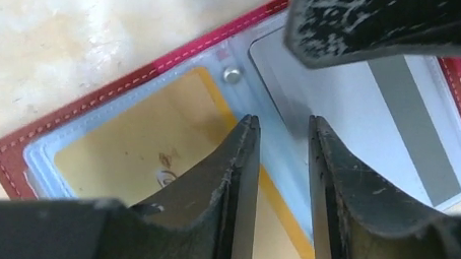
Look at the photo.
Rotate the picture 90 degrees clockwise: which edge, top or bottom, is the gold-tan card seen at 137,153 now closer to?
top
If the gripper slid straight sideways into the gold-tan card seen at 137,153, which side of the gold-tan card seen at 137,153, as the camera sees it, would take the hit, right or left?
right
